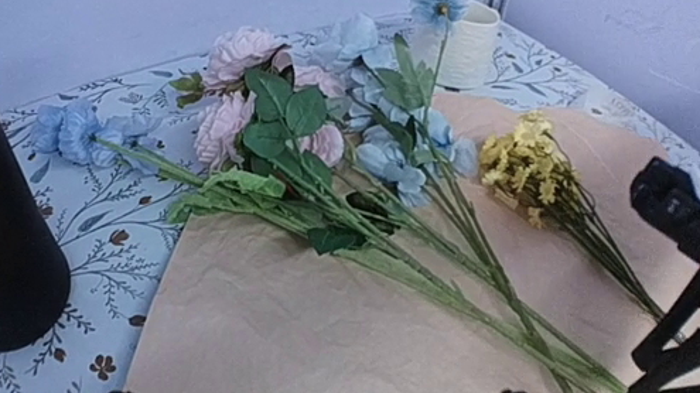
which is tinier in reality, the green leaf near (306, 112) or the pale blue bloom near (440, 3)? The green leaf
Which way along the image's horizontal axis does the green leaf need to go to meet the pale blue bloom? Reply with left or right. Right
In the image, should the pale blue bloom move up or down to reach the green leaf? Down
